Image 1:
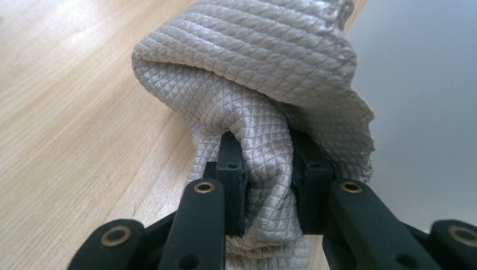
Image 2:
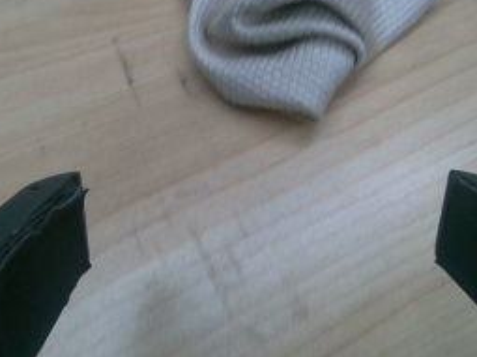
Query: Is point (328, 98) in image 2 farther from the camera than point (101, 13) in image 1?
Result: No
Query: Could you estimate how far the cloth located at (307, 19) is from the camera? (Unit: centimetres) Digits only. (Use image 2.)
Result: 14.5
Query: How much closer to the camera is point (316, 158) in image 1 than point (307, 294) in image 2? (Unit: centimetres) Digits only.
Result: 5.3
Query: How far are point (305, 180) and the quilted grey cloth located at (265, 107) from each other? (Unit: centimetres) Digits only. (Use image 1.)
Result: 2.9
